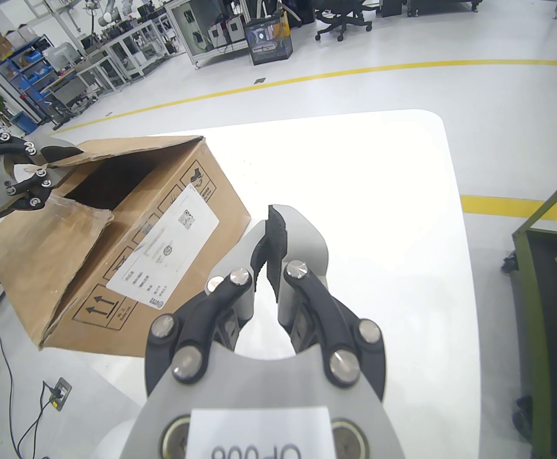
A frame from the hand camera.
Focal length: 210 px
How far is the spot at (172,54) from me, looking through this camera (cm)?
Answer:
Approx. 402.8 centimetres.
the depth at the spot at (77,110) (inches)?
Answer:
Approx. 149.2 inches.
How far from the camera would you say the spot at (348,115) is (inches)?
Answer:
Approx. 17.4 inches.
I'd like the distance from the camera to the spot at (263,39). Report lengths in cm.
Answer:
Approx. 224.1 centimetres.
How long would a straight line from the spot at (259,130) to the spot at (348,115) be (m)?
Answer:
Approx. 0.212 metres.
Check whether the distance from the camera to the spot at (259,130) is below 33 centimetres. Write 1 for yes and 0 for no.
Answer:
0
